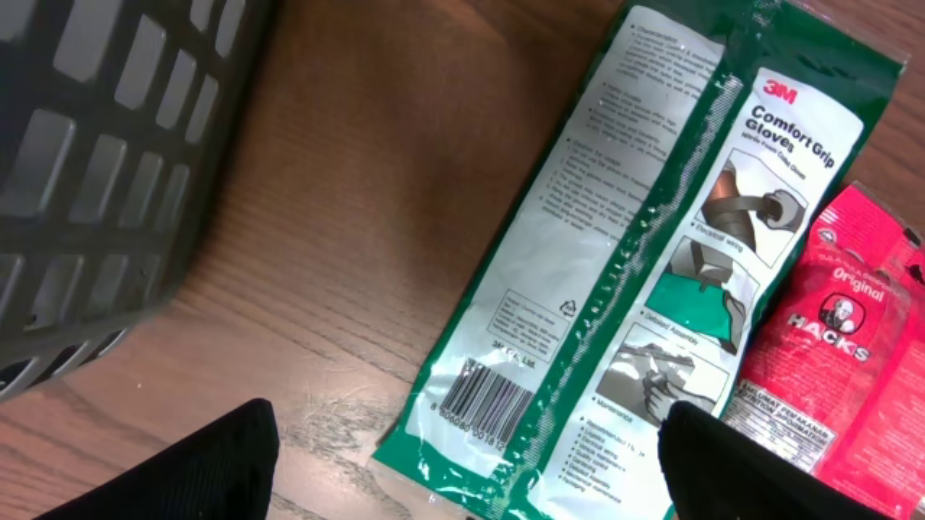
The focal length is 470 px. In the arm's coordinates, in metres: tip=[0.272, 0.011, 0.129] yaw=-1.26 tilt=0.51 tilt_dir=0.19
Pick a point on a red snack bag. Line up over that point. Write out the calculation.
Red snack bag: at (827, 405)
Where the gripper would land: (444, 343)
Offset right in the image ≈ 0.172 m
Offset up in the image ≈ -0.025 m
Image right, in the arm's axes = (cos(yaw), sin(yaw)) = (cos(-1.26), sin(-1.26)) = (0.306, -0.952)
Image up, in the arm's axes = (-sin(yaw), cos(yaw)) = (0.952, 0.306)
Move = offset right × image right + offset up × image up = 0.172 × (0.306, -0.952) + (-0.025) × (0.952, 0.306) = (0.029, -0.171) m
New position = tip + move = (0.272, 0.011) + (0.029, -0.171) = (0.301, -0.160) m
Length of the move = √(0.029² + (-0.171)²) = 0.173 m
Lined up before moving (within 0.02 m)? 0.173 ≥ 0.02, so no
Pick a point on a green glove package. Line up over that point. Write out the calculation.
Green glove package: at (717, 124)
Where the gripper would land: (444, 343)
Offset right in the image ≈ 0.130 m
Offset up in the image ≈ 0.106 m
Image right, in the arm's axes = (cos(yaw), sin(yaw)) = (cos(-1.26), sin(-1.26)) = (0.306, -0.952)
Image up, in the arm's axes = (-sin(yaw), cos(yaw)) = (0.952, 0.306)
Move = offset right × image right + offset up × image up = 0.130 × (0.306, -0.952) + 0.106 × (0.952, 0.306) = (0.141, -0.091) m
New position = tip + move = (0.272, 0.011) + (0.141, -0.091) = (0.413, -0.080) m
Length of the move = √(0.141² + (-0.091)²) = 0.168 m
Lined up before moving (within 0.02 m)? 0.168 ≥ 0.02, so no
